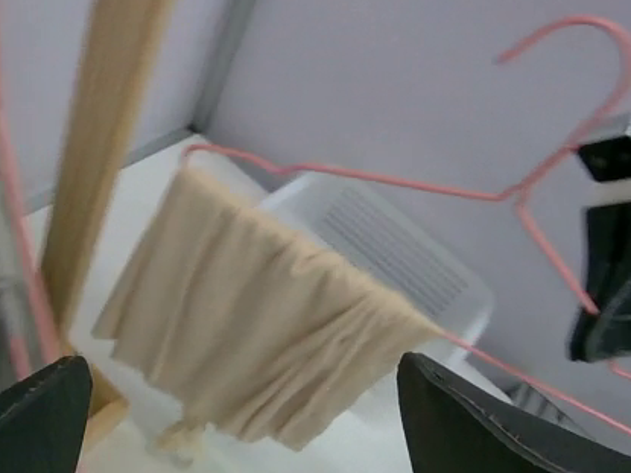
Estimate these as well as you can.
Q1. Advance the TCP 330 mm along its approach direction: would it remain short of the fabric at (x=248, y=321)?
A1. nope

